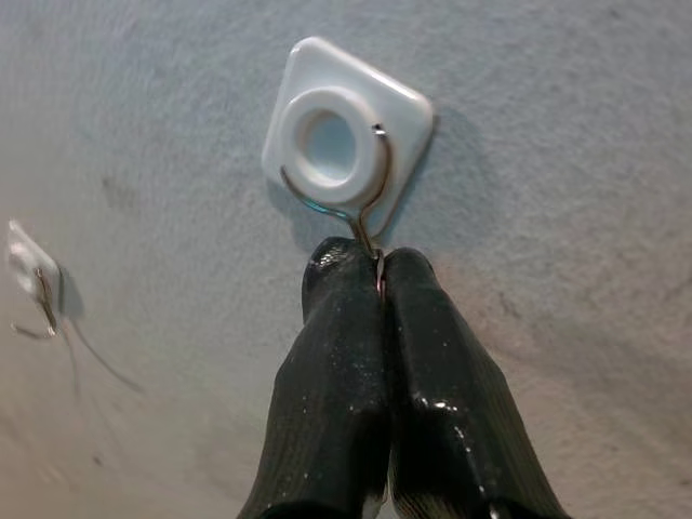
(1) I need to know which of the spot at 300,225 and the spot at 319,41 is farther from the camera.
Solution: the spot at 300,225
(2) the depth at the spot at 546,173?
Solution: 99mm
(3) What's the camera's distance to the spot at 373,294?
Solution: 86mm
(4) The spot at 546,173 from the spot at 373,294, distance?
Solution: 50mm
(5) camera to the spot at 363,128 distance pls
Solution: 108mm
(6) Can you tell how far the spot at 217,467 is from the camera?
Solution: 259mm
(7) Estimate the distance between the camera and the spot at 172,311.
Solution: 220mm
